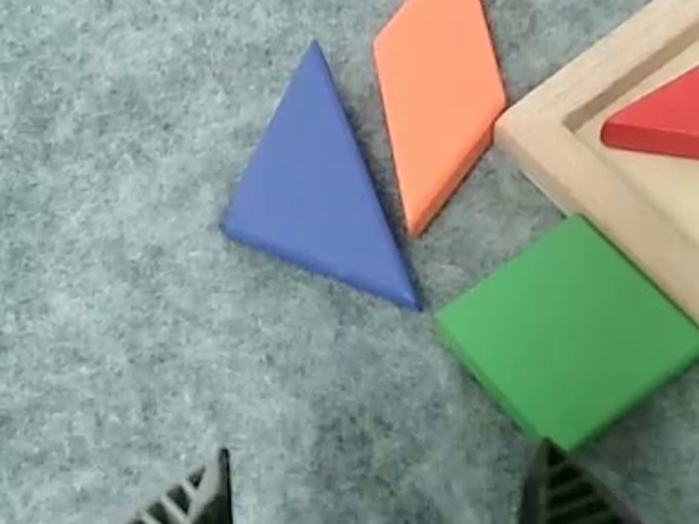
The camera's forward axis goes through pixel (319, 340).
**Report x, y, z in centimetres for the purple-blue triangle, relative to the camera, with axes x right, y down, z forward.**
(-0.2, -3.0, 17.3)

**Tell me the x, y and z of the green square as seen from the camera, in centimetres, with x right, y down, z forward.**
(4.7, -0.2, 15.3)

